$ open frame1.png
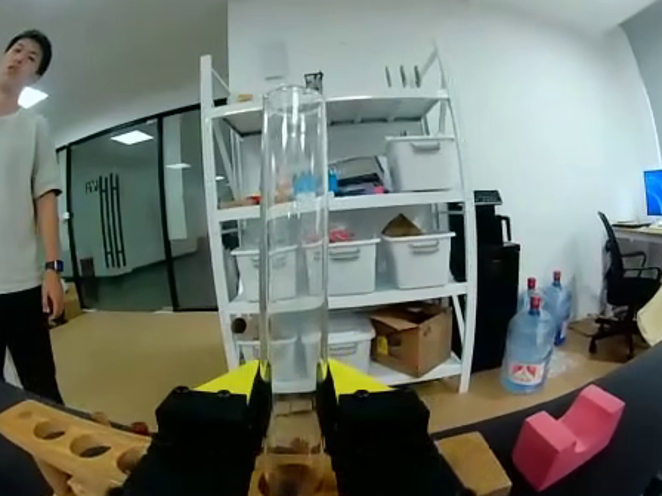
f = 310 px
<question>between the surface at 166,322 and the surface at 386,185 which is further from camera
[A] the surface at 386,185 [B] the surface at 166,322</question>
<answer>[B] the surface at 166,322</answer>
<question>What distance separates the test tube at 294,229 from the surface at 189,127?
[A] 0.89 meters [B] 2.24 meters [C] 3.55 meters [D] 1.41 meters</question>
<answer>[C] 3.55 meters</answer>
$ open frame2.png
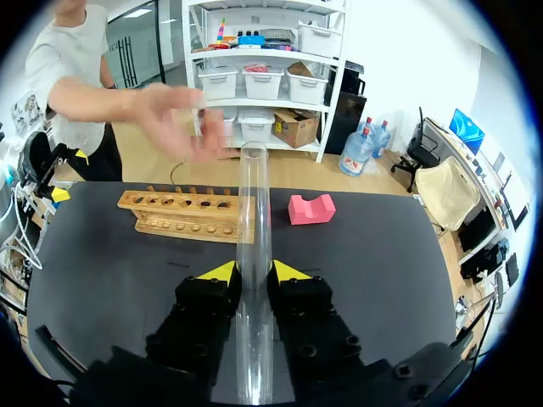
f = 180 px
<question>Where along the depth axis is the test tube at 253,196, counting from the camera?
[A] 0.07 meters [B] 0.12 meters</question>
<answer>[B] 0.12 meters</answer>
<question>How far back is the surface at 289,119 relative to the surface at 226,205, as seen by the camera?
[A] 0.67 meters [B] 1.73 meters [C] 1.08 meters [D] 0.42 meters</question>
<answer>[C] 1.08 meters</answer>
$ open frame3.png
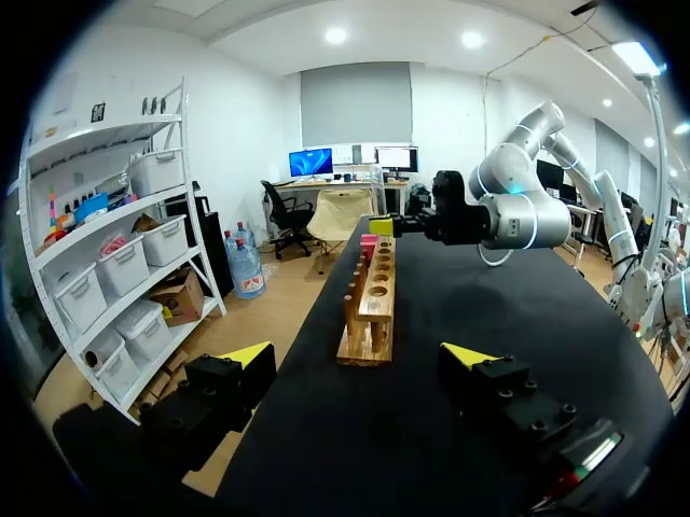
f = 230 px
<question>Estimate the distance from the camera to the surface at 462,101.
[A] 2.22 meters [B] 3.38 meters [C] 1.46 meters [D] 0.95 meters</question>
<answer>[A] 2.22 meters</answer>
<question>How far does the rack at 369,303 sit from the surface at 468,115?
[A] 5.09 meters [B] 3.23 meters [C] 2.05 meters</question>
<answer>[B] 3.23 meters</answer>
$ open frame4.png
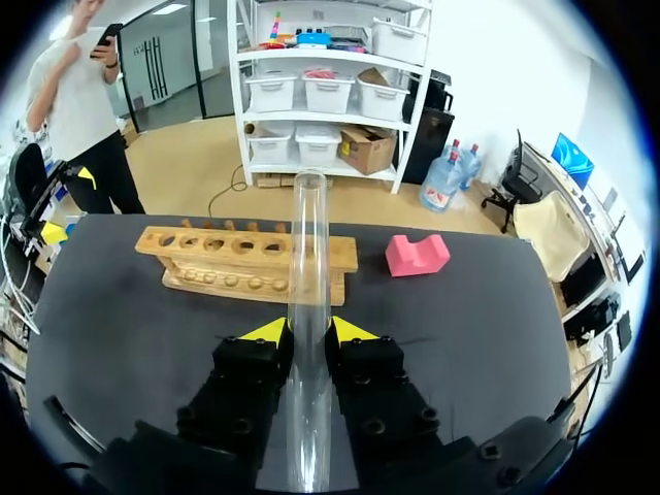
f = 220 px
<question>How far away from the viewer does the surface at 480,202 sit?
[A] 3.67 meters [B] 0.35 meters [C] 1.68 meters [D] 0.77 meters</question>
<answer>[C] 1.68 meters</answer>
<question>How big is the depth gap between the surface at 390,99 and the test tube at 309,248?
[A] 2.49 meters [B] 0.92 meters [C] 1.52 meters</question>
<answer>[B] 0.92 meters</answer>
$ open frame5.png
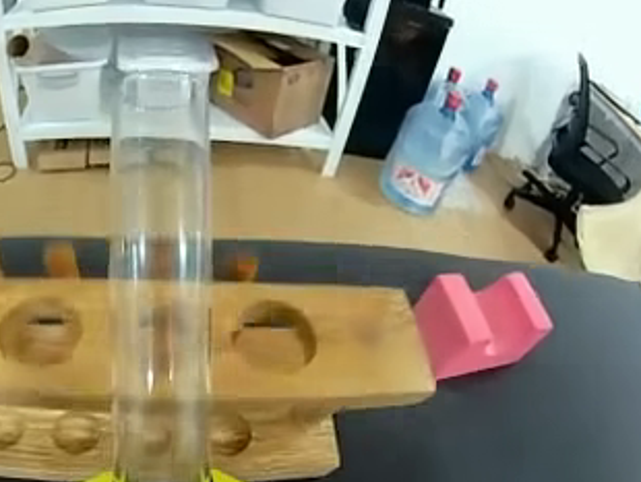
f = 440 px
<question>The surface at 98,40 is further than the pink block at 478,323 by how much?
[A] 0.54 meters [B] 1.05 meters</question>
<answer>[B] 1.05 meters</answer>
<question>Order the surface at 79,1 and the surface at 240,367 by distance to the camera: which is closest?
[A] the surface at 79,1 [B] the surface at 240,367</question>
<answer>[B] the surface at 240,367</answer>
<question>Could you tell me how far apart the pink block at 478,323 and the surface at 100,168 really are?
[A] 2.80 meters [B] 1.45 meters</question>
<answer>[B] 1.45 meters</answer>
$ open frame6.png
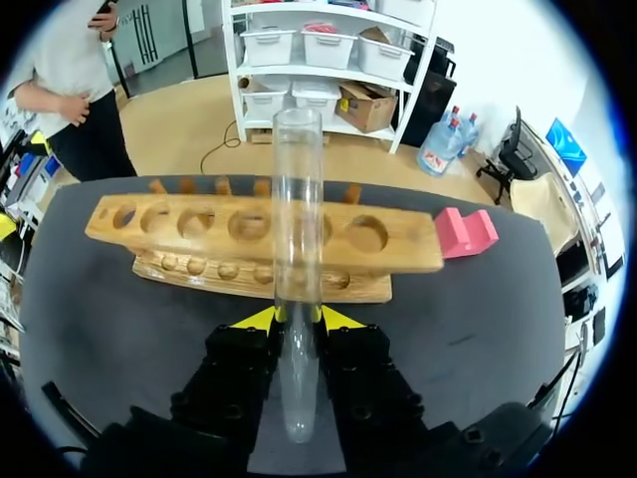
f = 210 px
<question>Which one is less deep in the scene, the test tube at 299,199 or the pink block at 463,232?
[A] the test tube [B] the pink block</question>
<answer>[A] the test tube</answer>
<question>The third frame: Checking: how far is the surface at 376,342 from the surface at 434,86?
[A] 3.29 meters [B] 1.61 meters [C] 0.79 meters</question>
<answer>[A] 3.29 meters</answer>
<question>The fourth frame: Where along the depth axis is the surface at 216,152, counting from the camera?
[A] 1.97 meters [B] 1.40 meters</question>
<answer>[A] 1.97 meters</answer>
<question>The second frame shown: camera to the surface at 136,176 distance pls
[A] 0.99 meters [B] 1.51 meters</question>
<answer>[B] 1.51 meters</answer>
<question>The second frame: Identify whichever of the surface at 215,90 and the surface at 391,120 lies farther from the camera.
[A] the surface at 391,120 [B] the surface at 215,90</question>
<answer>[A] the surface at 391,120</answer>
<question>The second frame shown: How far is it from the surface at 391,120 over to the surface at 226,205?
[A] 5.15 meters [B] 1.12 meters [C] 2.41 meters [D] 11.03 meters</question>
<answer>[C] 2.41 meters</answer>
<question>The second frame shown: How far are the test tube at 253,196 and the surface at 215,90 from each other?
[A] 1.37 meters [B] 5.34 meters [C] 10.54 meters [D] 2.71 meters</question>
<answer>[A] 1.37 meters</answer>
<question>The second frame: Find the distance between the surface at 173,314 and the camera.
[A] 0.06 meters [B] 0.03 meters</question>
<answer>[A] 0.06 meters</answer>
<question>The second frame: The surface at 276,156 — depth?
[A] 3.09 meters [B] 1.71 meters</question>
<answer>[B] 1.71 meters</answer>
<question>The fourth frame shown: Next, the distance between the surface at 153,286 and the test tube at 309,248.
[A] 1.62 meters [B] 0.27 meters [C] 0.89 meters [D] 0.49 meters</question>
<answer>[B] 0.27 meters</answer>
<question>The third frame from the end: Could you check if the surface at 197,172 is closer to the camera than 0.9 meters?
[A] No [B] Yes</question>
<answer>[A] No</answer>
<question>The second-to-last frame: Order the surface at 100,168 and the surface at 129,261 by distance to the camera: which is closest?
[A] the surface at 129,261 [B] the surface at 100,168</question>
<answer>[A] the surface at 129,261</answer>
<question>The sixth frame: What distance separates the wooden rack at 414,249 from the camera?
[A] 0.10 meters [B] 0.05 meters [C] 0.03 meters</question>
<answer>[A] 0.10 meters</answer>
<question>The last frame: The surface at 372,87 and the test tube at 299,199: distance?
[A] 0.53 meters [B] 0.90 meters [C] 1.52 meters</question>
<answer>[C] 1.52 meters</answer>
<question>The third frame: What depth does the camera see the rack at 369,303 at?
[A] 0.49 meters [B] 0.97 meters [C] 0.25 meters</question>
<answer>[C] 0.25 meters</answer>
